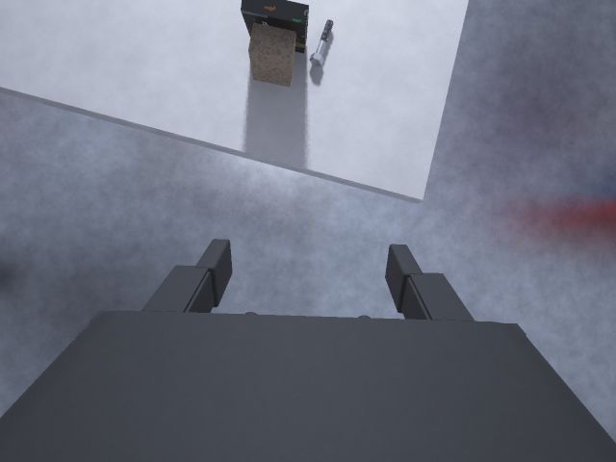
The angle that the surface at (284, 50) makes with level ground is 0°.
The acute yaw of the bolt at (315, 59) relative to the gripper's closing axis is 72°.
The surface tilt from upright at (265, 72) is 0°.
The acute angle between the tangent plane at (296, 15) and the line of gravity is 76°.
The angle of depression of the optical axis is 85°.
